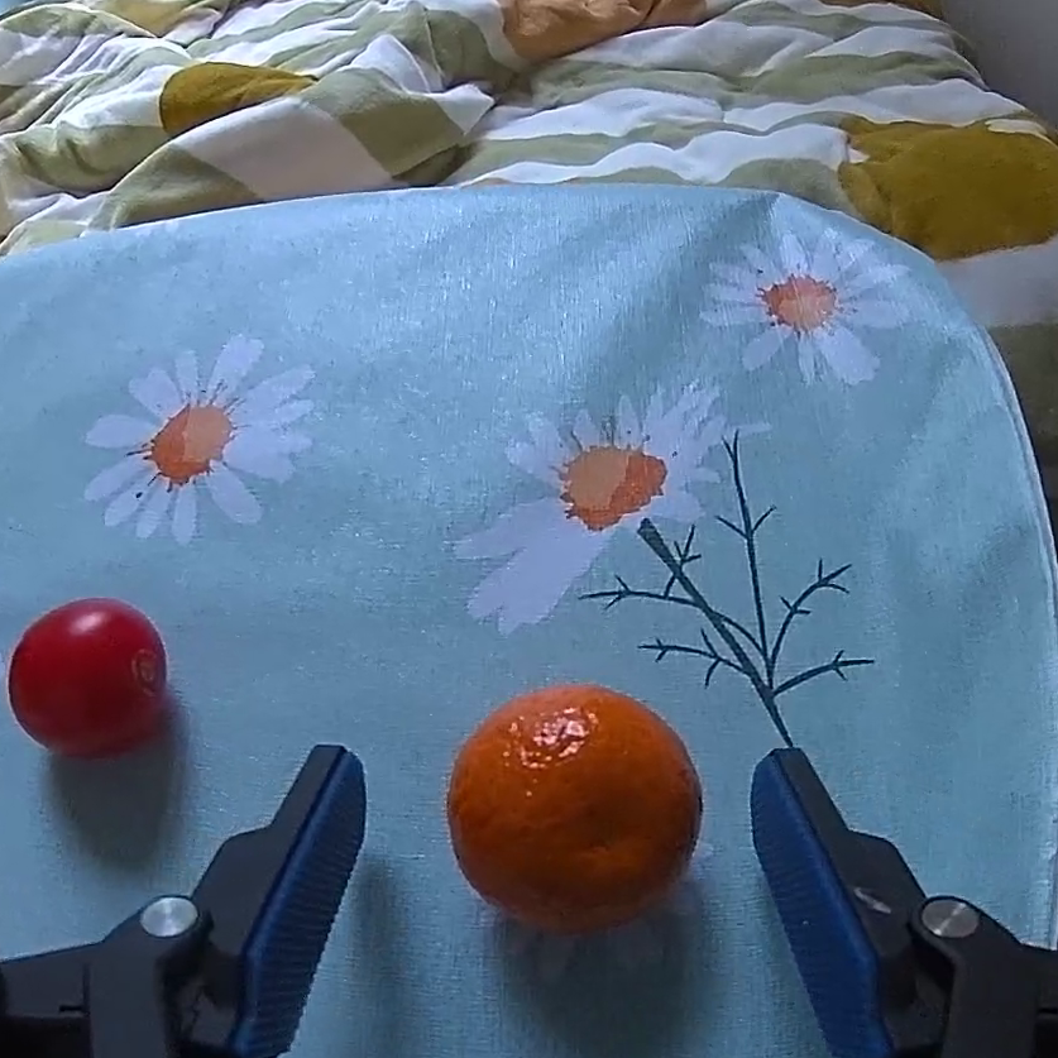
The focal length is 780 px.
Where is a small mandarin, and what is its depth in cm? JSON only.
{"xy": [573, 808], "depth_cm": 10.1}
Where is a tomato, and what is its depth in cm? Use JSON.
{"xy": [90, 678], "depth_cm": 11.8}
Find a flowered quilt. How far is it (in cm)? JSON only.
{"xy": [425, 62], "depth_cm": 50.6}
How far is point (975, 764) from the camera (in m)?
0.112
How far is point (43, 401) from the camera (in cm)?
17.8
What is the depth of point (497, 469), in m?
0.161
